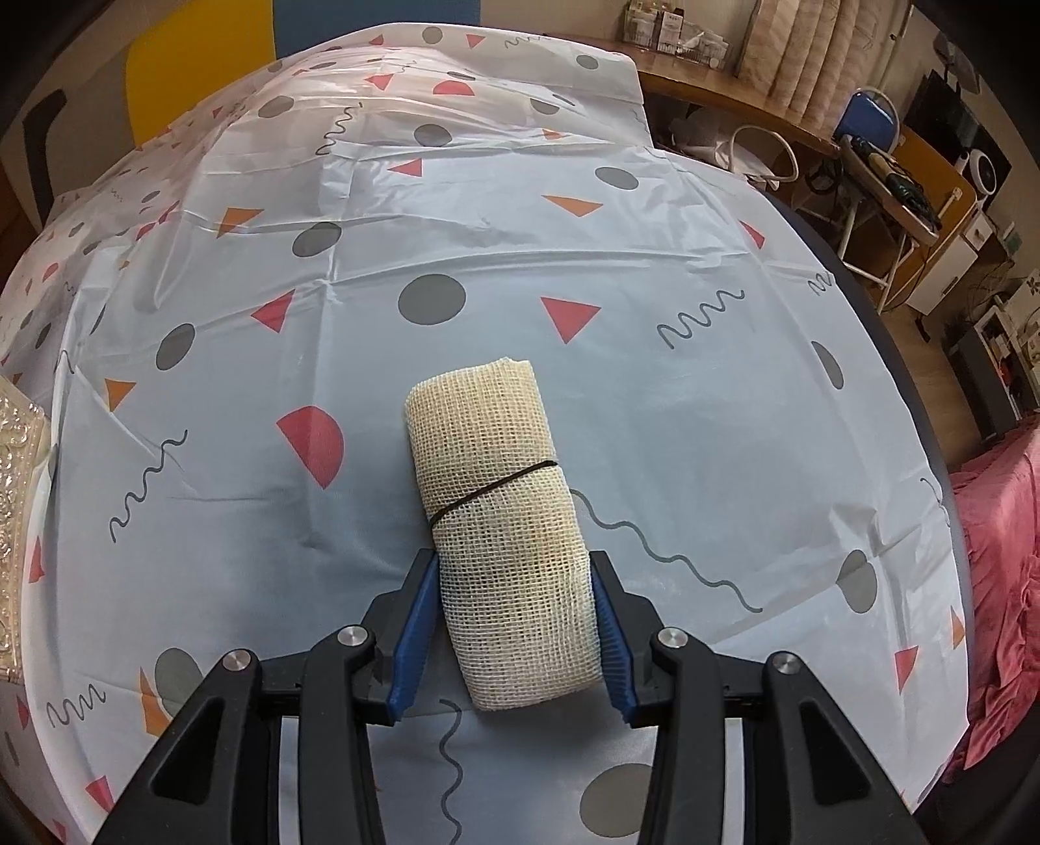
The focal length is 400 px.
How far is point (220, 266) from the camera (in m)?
0.178
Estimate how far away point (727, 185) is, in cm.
23.5
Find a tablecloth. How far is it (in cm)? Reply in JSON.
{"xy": [650, 403], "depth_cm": 15.3}
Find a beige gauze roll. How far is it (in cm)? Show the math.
Position in the image: (504, 520)
Endpoints: (435, 549), (577, 519)
Apparent span = sqrt((577 - 435)**2 + (549 - 519)**2) = 145 px
Real span ~ 4.3 cm
Depth = focal length * real span / apparent span = 400 * 4.3 / 145 = 11.9 cm
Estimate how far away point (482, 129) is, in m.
0.249
